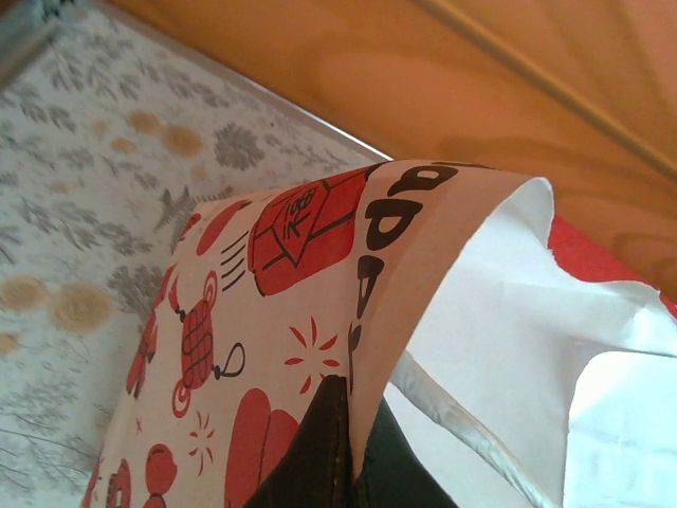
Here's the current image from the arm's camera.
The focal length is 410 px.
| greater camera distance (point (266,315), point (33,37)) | point (33,37) |
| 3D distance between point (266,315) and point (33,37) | 47.1 centimeters |
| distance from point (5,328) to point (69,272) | 5.7 centimeters |
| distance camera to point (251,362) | 12.5 centimeters |
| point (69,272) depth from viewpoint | 33.0 centimeters |
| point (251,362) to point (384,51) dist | 44.4 centimeters |
